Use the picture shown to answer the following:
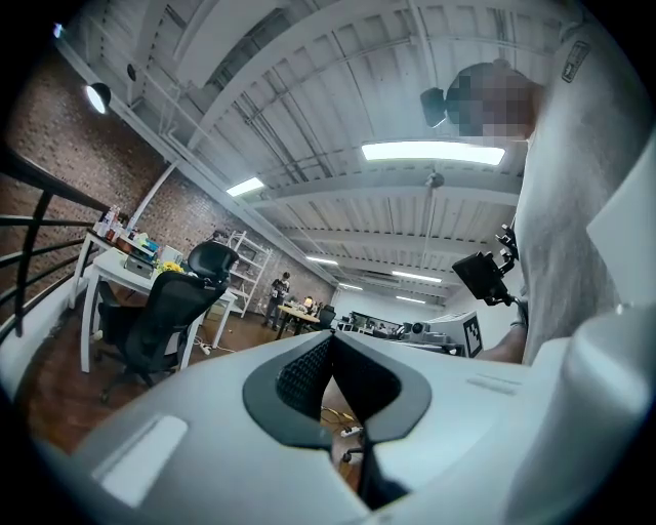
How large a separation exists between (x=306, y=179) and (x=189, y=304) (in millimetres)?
2655

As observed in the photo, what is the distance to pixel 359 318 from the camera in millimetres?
5152

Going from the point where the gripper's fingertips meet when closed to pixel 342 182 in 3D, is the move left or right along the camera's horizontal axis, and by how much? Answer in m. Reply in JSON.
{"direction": "right", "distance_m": 0.191}

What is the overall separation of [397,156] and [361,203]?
5.416ft

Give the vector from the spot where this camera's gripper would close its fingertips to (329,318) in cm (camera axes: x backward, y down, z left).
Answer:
(-445.8, 176.2, 2.3)

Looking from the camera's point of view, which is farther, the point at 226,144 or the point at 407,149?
the point at 226,144

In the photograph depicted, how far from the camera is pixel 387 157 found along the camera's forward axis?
1.219 metres

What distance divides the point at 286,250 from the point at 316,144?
3990 millimetres

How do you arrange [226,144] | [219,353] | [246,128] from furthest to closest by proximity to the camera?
[226,144] > [246,128] > [219,353]

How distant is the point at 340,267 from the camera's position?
216.43 inches

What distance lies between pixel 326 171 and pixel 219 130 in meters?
2.118

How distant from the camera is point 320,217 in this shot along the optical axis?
377.8 centimetres

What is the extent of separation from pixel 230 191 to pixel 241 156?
0.727 metres

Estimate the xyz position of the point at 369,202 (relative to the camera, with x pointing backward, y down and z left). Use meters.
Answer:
(-2.721, -1.049, -0.728)

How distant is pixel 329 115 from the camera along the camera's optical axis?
1463 millimetres

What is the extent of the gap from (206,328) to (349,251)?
431.4 centimetres

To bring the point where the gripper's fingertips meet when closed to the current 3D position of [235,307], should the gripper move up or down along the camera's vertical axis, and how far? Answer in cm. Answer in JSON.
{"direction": "down", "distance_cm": 125.9}

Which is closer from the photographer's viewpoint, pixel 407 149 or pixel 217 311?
pixel 407 149

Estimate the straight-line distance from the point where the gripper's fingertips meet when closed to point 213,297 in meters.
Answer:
1.062

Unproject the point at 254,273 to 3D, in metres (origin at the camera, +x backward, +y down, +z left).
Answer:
(-4.499, 0.434, 2.324)

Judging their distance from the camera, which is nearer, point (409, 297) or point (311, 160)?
point (311, 160)

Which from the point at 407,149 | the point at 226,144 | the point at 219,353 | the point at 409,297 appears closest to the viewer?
the point at 407,149

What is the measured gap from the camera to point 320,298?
5.623 meters

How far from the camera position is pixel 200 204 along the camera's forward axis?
9.475ft

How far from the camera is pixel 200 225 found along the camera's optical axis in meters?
2.967

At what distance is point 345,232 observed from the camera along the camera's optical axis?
3959mm

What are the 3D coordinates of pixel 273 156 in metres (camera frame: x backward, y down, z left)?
(-2.323, -1.794, 0.989)
